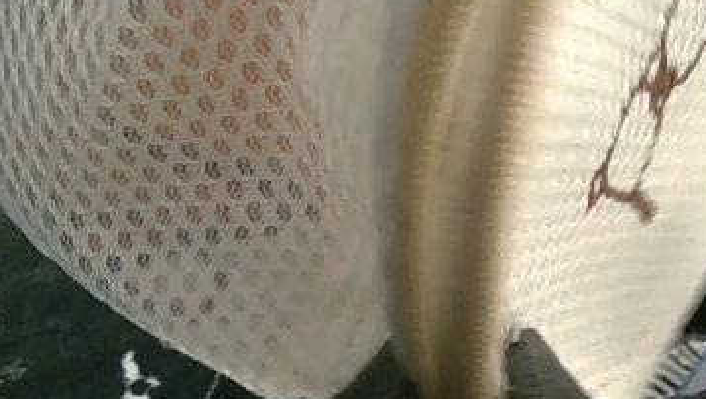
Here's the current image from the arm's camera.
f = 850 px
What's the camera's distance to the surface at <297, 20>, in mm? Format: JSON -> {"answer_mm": 130}
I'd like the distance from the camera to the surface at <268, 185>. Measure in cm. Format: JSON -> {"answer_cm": 14.9}
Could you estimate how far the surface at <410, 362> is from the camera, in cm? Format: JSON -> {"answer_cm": 11.3}
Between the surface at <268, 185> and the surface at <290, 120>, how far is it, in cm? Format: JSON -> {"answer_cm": 1.4}
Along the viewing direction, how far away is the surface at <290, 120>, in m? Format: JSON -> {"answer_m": 0.139}
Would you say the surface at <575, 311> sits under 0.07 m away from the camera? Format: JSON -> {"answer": false}
